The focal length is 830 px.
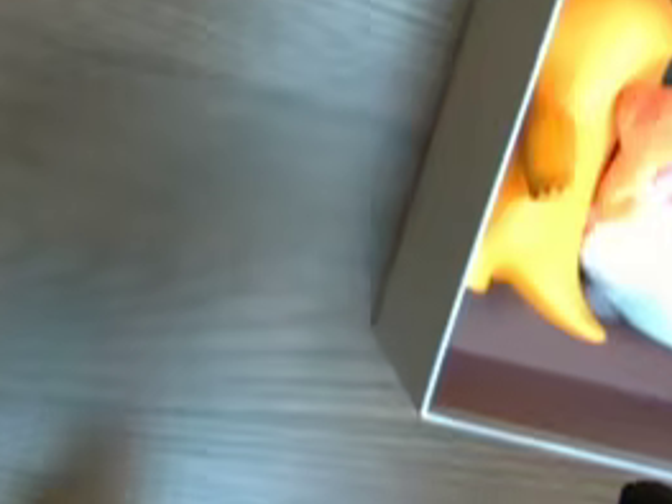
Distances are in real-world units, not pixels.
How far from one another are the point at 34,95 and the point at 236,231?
11.0 cm

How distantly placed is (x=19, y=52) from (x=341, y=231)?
166mm

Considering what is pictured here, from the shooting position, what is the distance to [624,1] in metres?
0.320

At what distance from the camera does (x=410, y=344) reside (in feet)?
1.120

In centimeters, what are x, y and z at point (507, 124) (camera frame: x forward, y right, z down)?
(29.4, 5.7, -4.4)

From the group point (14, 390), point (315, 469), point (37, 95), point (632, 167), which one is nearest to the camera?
point (632, 167)

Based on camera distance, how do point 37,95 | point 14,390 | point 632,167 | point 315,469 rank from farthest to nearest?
point 315,469
point 14,390
point 37,95
point 632,167

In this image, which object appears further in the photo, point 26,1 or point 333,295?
point 333,295

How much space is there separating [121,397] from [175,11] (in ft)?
0.597

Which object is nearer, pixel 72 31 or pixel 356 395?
pixel 72 31

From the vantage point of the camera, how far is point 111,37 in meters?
0.351

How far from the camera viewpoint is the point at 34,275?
370 mm

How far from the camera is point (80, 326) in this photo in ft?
1.245

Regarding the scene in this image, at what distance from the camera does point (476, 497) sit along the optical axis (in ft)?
1.419

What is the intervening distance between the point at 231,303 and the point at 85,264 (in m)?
0.070

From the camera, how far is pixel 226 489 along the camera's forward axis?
1.348ft

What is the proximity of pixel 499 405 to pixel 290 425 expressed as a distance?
0.108 meters

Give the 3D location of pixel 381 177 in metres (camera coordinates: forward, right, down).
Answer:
(0.386, 0.019, -0.034)

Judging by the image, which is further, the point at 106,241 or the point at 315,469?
the point at 315,469

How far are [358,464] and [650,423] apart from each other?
132 millimetres

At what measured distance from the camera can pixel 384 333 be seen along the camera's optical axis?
0.381 m

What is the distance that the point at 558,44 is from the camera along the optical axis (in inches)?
12.75

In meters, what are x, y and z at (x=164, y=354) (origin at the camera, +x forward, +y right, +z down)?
(0.389, -0.082, 0.048)
